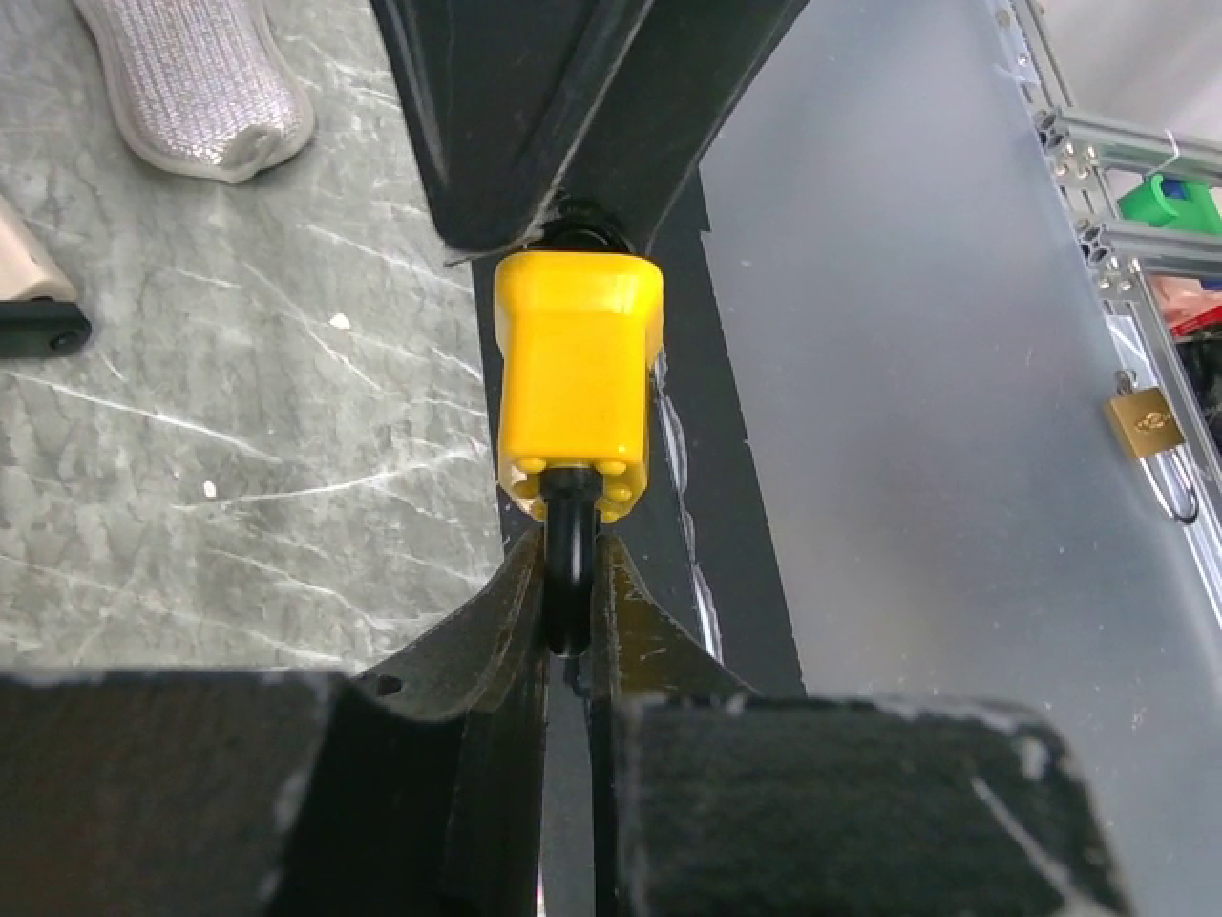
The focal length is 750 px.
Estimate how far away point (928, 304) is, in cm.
54.9
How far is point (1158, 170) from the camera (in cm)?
71.9
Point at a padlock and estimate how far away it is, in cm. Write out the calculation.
Pixel: (1138, 411)
Opposite edges: (1120, 374), (1157, 451)
Apparent span = sqrt((1157 - 1120)^2 + (451 - 374)^2) = 85 px
True span: about 7.0 cm
Depth = focal length * true span / apparent span = 750 * 7.0 / 85 = 61.8 cm
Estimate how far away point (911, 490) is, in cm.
48.6
